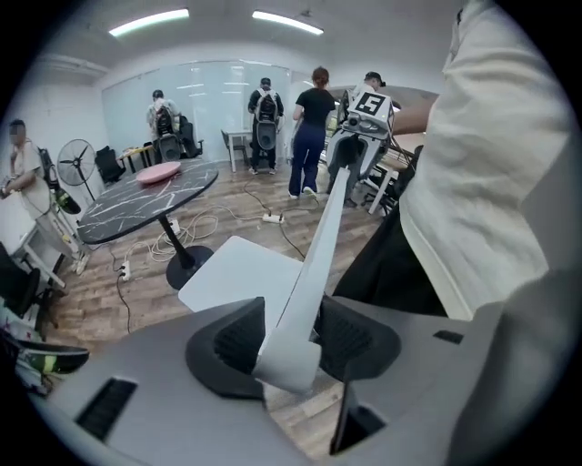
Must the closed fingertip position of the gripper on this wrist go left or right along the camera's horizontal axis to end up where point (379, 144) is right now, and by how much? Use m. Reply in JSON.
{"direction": "right", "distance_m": 0.163}

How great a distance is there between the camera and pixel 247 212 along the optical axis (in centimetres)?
156.4

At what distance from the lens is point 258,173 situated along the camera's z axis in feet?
8.303

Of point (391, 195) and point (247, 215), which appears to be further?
point (391, 195)

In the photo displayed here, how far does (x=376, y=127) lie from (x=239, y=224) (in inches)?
55.03

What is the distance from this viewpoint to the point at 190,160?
720 millimetres

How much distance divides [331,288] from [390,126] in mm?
1016

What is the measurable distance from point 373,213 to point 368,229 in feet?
1.598

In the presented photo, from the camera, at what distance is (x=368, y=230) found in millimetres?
1583

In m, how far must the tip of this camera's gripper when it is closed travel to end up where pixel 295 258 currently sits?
1.064

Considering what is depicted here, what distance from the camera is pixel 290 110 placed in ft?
10.015

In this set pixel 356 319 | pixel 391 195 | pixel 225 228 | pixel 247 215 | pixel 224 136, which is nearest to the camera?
pixel 356 319

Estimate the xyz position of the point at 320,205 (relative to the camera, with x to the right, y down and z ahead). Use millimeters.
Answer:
(377, -370, 1863)

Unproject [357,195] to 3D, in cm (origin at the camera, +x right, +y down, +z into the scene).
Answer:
(114.9, -65.5, 227.9)

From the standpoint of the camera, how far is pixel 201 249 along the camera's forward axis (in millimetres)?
1057

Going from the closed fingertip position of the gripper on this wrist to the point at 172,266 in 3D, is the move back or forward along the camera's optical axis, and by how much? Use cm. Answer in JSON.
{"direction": "forward", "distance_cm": 78.9}

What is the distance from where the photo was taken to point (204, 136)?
2.418 m

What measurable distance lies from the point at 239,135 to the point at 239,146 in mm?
552

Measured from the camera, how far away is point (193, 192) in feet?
1.407

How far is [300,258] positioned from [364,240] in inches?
30.92

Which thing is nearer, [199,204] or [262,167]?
[199,204]

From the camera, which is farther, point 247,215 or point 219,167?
point 219,167

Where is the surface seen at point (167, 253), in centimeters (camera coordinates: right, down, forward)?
(-114.3, 19.7, 99.0)

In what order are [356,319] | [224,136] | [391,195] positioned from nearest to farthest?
[356,319]
[391,195]
[224,136]

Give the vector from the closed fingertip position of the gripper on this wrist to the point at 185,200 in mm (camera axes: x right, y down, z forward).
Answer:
(-376, -160, 282)

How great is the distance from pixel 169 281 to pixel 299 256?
108.0cm

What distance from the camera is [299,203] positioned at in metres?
1.835
